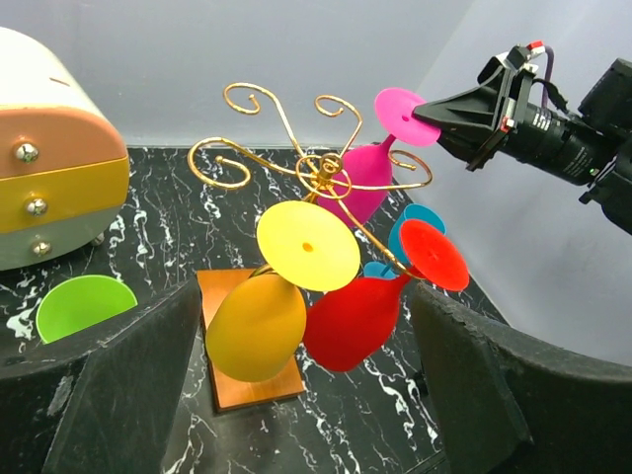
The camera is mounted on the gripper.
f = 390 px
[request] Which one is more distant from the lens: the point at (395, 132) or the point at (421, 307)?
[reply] point at (395, 132)
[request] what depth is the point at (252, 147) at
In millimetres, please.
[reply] 896
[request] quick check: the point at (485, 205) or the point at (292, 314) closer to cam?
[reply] point at (292, 314)
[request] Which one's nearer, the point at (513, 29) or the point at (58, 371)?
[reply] point at (58, 371)
